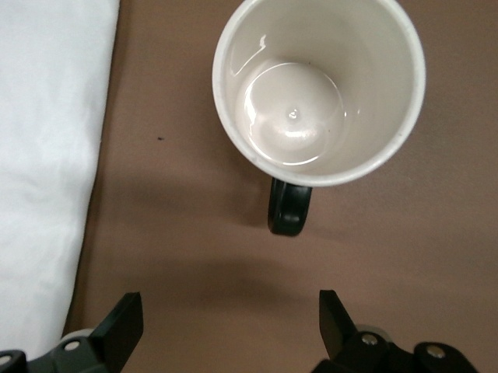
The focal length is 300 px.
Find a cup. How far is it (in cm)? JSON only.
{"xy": [319, 79], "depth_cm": 21.2}
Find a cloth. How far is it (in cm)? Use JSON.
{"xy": [56, 42], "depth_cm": 22.3}
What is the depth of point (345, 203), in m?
0.230
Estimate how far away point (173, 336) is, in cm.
23.6
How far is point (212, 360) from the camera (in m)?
0.236
